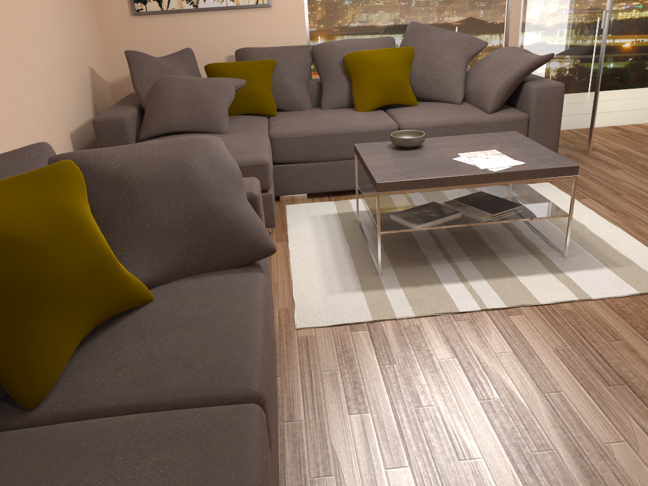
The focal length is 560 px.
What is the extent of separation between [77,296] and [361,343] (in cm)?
137

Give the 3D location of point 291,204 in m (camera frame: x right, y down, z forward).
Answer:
(-0.25, -0.30, 4.39)

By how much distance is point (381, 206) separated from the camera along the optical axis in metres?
3.46

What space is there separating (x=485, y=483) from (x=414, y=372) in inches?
24.3

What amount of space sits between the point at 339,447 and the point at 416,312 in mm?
962

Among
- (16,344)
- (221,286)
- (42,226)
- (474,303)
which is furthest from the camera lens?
(474,303)

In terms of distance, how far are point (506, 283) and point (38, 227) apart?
231 centimetres

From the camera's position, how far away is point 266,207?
3.76 meters

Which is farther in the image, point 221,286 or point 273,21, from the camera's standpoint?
point 273,21

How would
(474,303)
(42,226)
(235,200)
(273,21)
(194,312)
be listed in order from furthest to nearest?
(273,21)
(474,303)
(235,200)
(194,312)
(42,226)

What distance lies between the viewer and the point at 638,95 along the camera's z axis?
293 inches

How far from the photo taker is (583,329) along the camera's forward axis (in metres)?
2.60

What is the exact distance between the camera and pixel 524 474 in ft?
6.11

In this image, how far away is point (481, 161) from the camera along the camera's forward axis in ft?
10.4

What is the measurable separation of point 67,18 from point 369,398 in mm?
3841

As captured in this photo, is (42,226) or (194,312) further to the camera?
(194,312)

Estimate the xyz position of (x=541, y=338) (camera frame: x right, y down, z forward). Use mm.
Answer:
(991, 434, 2560)

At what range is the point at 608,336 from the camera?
2540 millimetres

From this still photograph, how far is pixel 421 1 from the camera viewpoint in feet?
17.5

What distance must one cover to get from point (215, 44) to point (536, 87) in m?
2.91

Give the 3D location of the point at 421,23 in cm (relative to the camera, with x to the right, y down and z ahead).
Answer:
(94, -212, 541)

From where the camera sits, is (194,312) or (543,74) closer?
(194,312)

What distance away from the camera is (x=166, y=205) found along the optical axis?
80.6 inches
